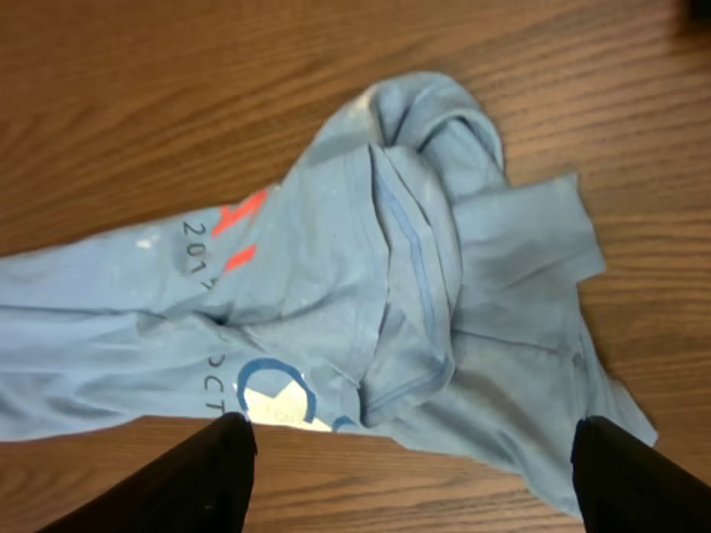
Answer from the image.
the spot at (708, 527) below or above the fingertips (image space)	below
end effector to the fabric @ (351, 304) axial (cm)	17.8
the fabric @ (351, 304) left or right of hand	left
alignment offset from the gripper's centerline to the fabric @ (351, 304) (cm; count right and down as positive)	[-3.7, 6.9]
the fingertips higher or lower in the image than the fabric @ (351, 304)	lower
